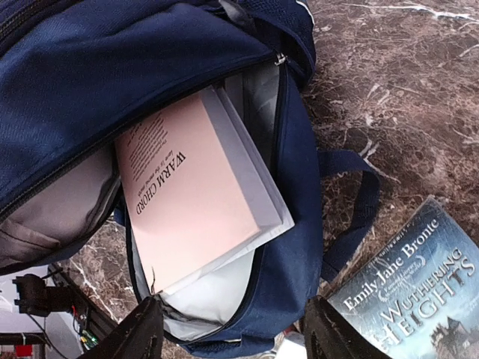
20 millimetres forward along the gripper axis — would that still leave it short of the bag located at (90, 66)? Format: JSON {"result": true}
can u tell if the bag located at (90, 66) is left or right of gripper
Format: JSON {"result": "left"}
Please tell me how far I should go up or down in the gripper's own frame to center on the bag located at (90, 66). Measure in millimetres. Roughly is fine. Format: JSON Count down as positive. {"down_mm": -91}
